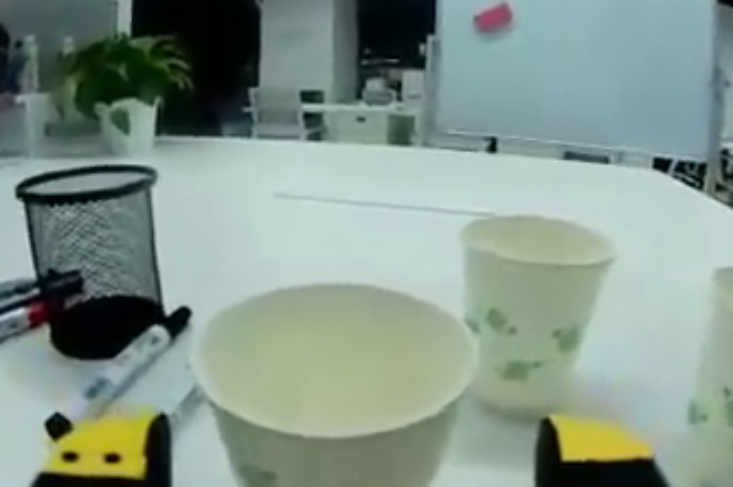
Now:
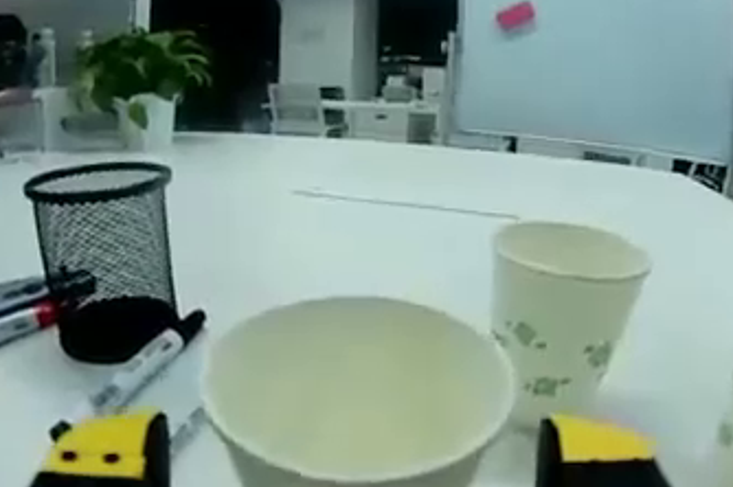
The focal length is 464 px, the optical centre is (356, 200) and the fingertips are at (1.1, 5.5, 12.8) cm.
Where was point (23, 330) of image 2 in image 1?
[14, 329]
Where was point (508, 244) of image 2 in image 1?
[479, 236]
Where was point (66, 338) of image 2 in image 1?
[57, 336]
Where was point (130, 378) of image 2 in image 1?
[120, 371]
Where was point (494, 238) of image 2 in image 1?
[466, 231]
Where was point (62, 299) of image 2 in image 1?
[52, 298]
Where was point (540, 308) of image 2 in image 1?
[510, 295]
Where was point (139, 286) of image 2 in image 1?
[127, 284]
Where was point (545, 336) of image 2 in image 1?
[515, 322]
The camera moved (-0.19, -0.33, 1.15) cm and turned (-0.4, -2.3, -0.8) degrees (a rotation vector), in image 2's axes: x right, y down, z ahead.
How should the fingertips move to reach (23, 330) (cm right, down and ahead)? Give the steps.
Match in image 1: (14, 329)
Lens distortion: too large to triangulate
Estimated depth ≈ 22.5 cm
Right of the camera ≈ -20.7 cm
Down from the camera ≈ 8.1 cm
Offset = (right, down, depth) - fingertips = (-20.7, 8.1, 22.5) - (1.1, 5.5, 12.8) = (-21.8, 2.6, 9.7) cm
Would closing now pinch that exact spot? no
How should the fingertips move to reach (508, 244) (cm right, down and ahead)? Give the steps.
Match in image 1: (479, 236)
Lens distortion: small
With the camera's turn undone = (479, 236) rotated by (0.4, 2.3, 0.8) degrees = (499, 235)
Shift in x = 499 - 508 = -9 px, too small to triangulate
Estimated depth ≈ 20.5 cm
Right of the camera ≈ 7.0 cm
Down from the camera ≈ 2.0 cm
Offset = (right, down, depth) - fingertips = (7.0, 2.0, 20.5) - (1.1, 5.5, 12.8) = (5.9, -3.5, 7.7) cm
Would closing now pinch that exact spot? no
